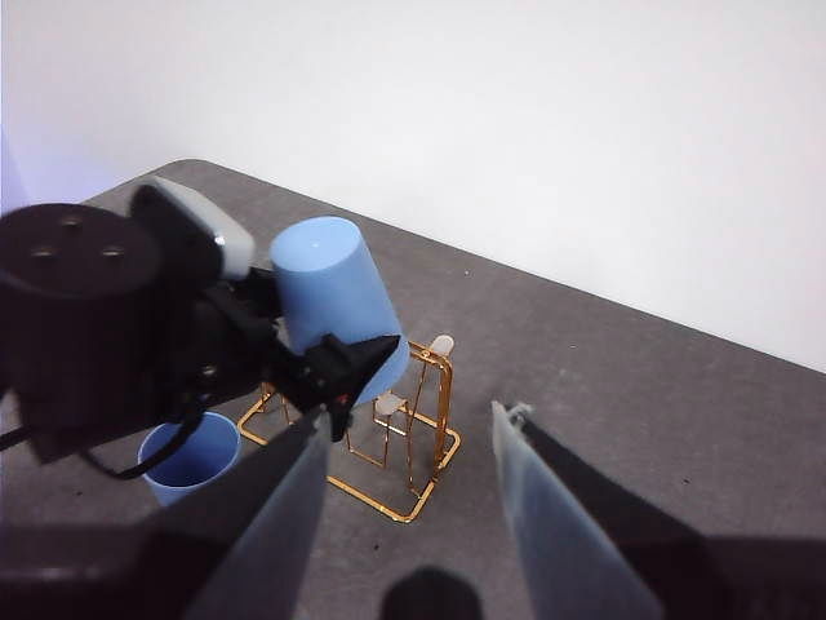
end effector to the held cup axial: 19.6 centimeters
forward reach from fingertips to the rack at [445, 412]: 37.4 centimeters
the held cup left/right from fingers: Left by 5.2 centimeters
